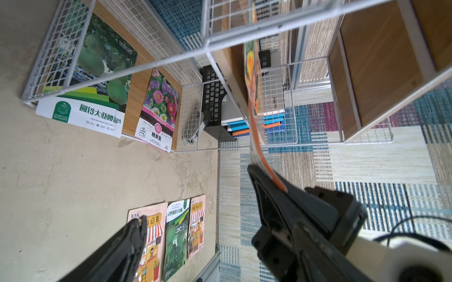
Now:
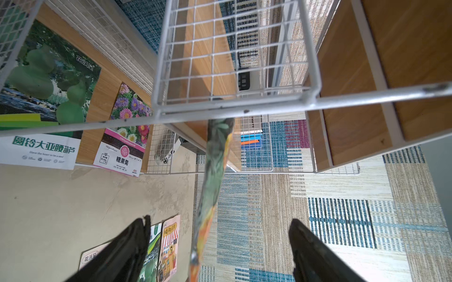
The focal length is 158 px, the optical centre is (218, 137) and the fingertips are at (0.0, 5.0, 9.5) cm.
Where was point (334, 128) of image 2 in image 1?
[362, 89]
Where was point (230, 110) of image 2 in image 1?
[267, 28]
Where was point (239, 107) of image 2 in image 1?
[274, 24]
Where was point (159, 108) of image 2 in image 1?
[207, 38]
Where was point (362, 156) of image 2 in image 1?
[392, 105]
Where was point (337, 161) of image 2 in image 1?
[366, 120]
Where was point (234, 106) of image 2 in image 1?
[270, 24]
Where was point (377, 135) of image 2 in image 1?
[407, 80]
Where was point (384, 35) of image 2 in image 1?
out of view
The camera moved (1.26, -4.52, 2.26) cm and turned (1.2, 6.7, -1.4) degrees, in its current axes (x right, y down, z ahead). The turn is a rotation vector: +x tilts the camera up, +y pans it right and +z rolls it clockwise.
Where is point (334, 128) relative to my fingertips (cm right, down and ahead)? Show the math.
Same point in image 1: (362, 89)
Lens distortion: small, but non-square pixels can throw off triangulation
Depth by eye ≈ 23.7 cm
Right of the camera = (x − centre x) × depth / focal length = (334 − 218) × 23.7 / 158 = 17.4 cm
Down from the camera = (y − centre y) × depth / focal length = (128 − 137) × 23.7 / 158 = -1.3 cm
From the fingertips = (right, down, depth) − fingertips = (17.4, -1.3, 23.7) − (0.0, 5.0, 9.5) = (17.4, -6.3, 14.2) cm
Between the fingers? no
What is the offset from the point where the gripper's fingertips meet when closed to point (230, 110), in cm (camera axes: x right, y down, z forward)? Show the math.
Same point in image 1: (267, 28)
Lens distortion: small, but non-square pixels can throw off triangulation
Depth by eye ≈ 7.7 cm
Right of the camera = (x − centre x) × depth / focal length = (230 − 218) × 7.7 / 158 = 0.6 cm
Down from the camera = (y − centre y) × depth / focal length = (110 − 137) × 7.7 / 158 = -1.3 cm
From the fingertips = (right, down, depth) − fingertips = (0.6, -1.3, 7.7) − (0.0, 5.0, 9.5) = (0.6, -6.3, -1.8) cm
Between the fingers? no
